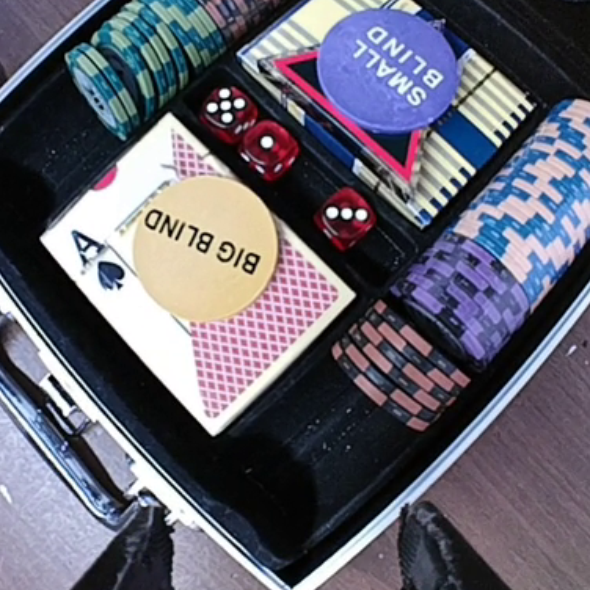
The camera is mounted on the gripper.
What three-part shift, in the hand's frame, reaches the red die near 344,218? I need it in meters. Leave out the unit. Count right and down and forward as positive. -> 0.020, -0.025, 0.101
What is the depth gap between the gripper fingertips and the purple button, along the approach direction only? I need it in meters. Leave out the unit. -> 0.111
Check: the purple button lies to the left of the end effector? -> no
